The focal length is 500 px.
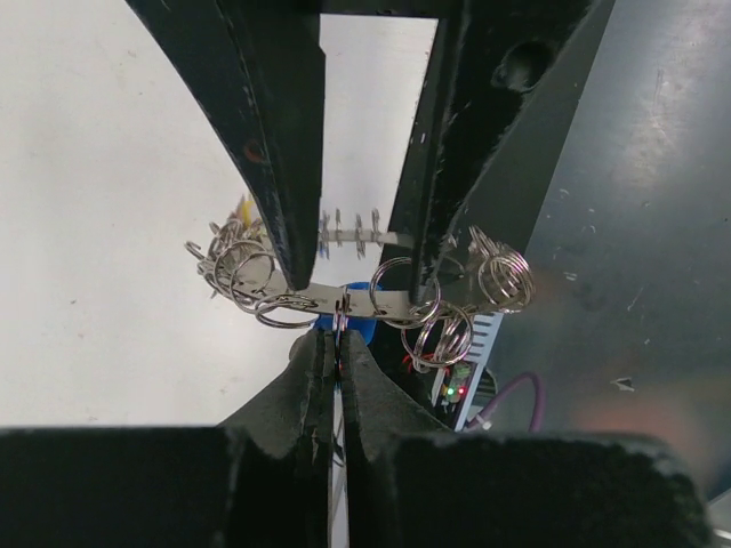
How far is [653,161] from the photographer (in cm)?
42.8

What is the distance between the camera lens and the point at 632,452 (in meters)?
0.03

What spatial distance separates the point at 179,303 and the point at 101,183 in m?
0.12

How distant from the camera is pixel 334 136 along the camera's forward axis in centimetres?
40.4

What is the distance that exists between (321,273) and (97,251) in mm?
200

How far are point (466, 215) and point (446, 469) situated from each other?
1.360 feet

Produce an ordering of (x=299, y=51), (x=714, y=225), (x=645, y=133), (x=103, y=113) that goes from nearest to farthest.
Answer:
(x=299, y=51)
(x=103, y=113)
(x=645, y=133)
(x=714, y=225)

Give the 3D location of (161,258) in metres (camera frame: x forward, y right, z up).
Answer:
(0.434, -0.182, 0.014)

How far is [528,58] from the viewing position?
0.255 ft

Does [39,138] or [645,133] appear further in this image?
[645,133]

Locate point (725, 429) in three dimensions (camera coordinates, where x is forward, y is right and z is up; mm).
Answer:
(542, 387, -168)

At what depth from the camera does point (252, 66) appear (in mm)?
89

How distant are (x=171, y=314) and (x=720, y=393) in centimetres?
55.9

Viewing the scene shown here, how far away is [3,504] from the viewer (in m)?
0.03

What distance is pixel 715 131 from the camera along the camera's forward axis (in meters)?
0.42

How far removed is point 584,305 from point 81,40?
48.3 cm

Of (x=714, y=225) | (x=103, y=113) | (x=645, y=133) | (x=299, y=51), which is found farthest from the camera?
(x=714, y=225)

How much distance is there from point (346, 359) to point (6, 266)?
447 millimetres

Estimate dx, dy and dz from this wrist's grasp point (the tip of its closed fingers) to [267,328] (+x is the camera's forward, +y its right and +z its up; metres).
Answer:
(0.318, -0.085, -0.032)

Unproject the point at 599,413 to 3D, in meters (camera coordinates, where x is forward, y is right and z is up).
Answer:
(0.525, 0.244, -0.147)

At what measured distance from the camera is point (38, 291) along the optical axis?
439 mm

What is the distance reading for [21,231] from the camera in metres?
0.42

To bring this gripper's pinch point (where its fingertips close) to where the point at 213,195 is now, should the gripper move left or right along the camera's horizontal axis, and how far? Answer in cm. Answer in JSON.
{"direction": "left", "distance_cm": 12.2}

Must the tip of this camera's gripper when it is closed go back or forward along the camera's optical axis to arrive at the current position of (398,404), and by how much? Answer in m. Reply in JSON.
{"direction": "back", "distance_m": 0.061}

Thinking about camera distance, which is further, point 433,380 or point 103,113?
point 433,380

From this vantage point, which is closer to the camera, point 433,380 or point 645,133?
point 645,133

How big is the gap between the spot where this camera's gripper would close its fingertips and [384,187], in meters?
0.29
